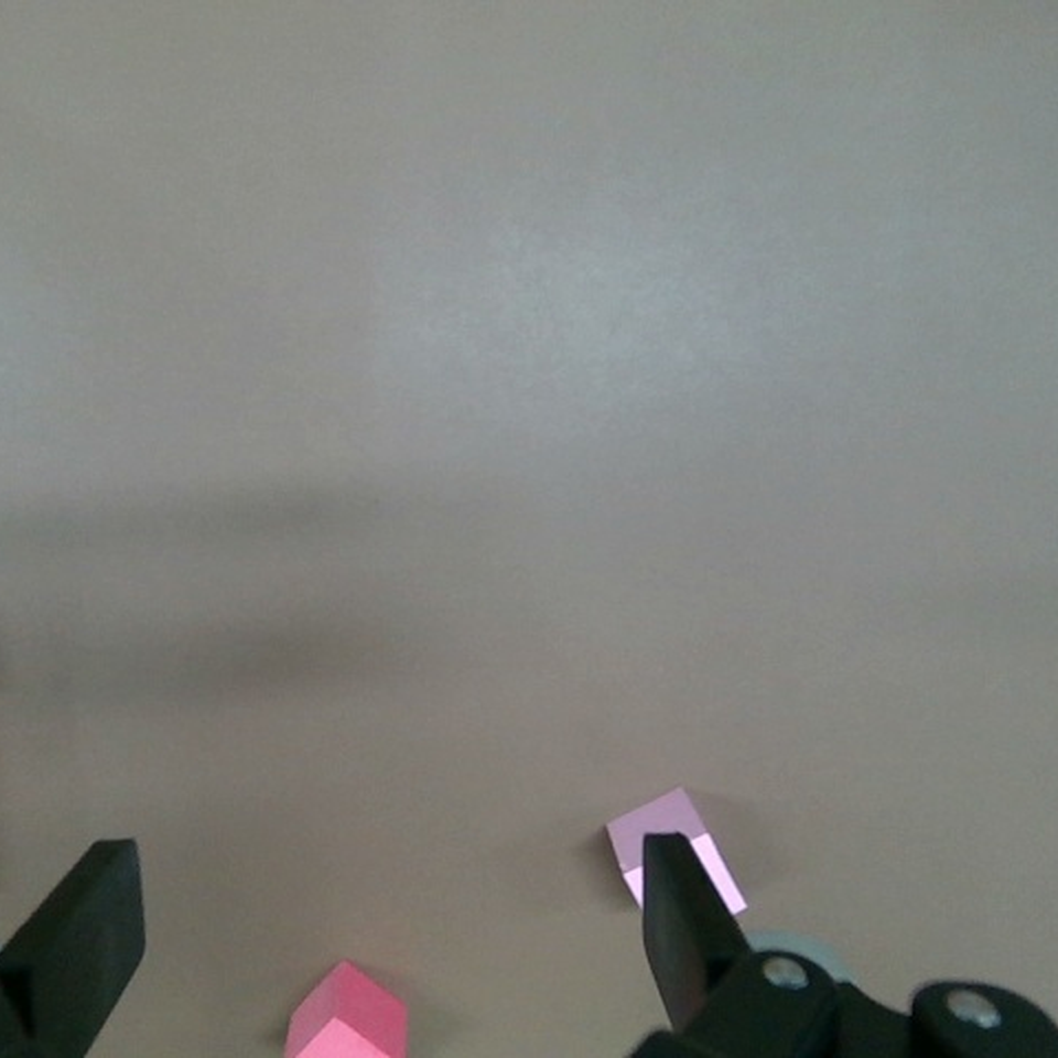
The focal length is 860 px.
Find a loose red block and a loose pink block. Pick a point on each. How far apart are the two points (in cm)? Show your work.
Loose red block: at (347, 1015), depth ~ 56.5 cm
Loose pink block: at (660, 816), depth ~ 57.6 cm
Gap in the image plane ~ 24.7 cm
Depth gap = 57.6 - 56.5 = 1.1 cm
Straight-line distance = sqrt(gap in the image plane**2 + depth gap**2) = sqrt(24.7**2 + 1.1**2) = 24.7 cm
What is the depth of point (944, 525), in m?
0.564
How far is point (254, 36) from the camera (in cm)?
51.2
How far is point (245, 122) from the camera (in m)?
0.519
